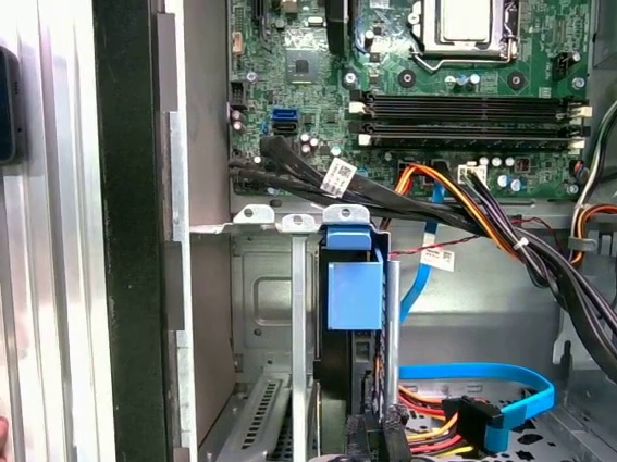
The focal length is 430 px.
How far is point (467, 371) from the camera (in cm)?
22.1
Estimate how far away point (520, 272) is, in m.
0.326
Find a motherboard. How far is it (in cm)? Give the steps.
Pixel: (453, 86)
Endpoints: (230, 100), (584, 100)
Size in pixels = 584 - 230 = 354 px
True size ≈ 23.5 cm
Distance = focal length * true size / size in pixels = 430 * 23.5 / 354 = 28.5 cm
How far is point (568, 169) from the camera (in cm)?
30.0
